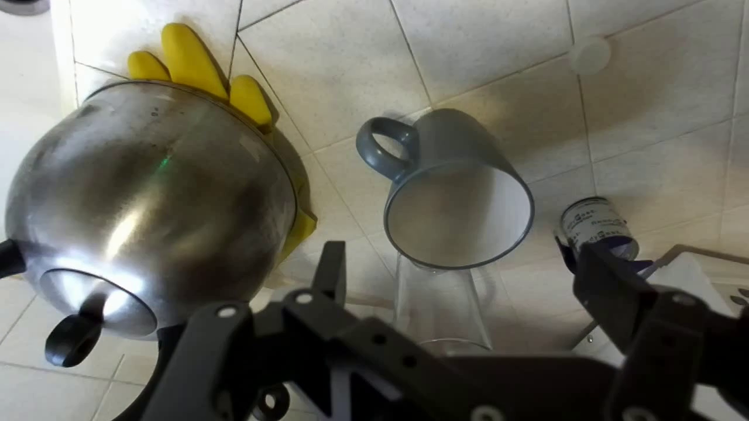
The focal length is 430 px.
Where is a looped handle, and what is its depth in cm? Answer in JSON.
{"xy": [386, 164], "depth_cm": 27.2}
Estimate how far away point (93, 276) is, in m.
0.26
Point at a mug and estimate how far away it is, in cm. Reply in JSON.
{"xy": [459, 205], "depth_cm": 29.4}
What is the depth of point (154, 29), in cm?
30.3
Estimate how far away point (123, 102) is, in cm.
28.9
